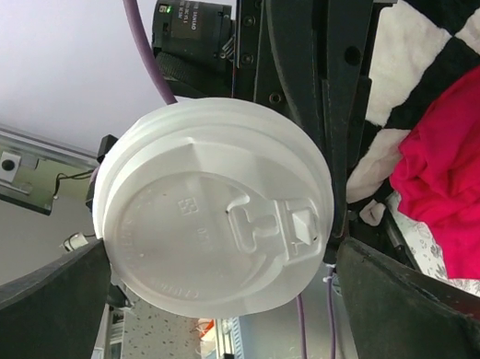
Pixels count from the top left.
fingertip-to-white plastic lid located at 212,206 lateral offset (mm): left 4
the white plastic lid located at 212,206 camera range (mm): 129
